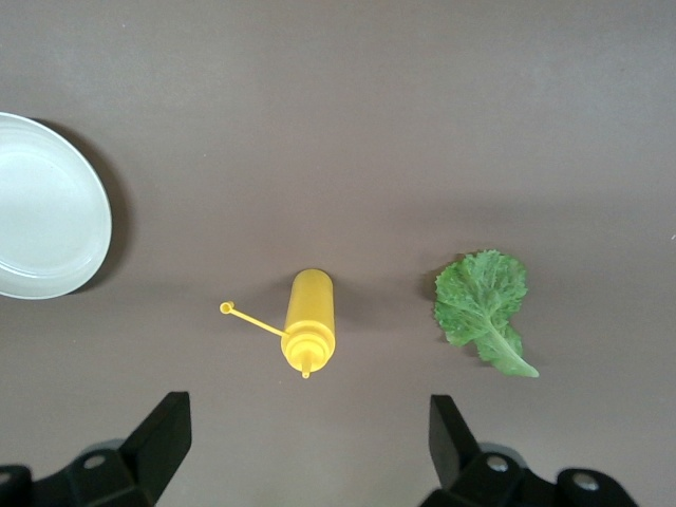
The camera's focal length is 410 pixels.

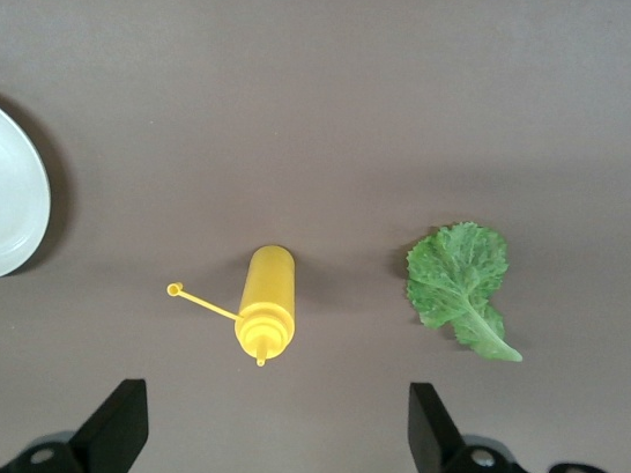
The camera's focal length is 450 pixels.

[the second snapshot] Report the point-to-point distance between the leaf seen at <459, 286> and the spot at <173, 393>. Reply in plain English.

Best guess: 35.3 centimetres.

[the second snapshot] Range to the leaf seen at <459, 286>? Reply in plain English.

Roughly 47.3 centimetres.

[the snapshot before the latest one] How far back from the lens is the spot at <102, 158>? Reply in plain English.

It's roughly 43.4 centimetres from the lens.

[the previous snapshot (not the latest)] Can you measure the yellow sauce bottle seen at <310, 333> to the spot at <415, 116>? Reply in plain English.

About 25.2 centimetres.

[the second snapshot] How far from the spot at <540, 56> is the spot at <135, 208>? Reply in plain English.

It comes to 42.8 centimetres.

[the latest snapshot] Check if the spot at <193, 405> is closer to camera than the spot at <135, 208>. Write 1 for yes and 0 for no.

0

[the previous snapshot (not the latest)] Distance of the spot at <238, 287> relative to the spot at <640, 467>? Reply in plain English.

Estimated: 62.3 centimetres.

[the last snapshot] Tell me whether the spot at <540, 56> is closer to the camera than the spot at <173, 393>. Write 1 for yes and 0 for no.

1

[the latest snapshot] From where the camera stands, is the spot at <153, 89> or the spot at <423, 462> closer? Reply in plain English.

The closer one is the spot at <423, 462>.

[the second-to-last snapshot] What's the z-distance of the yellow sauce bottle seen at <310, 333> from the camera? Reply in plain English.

About 34.3 centimetres.

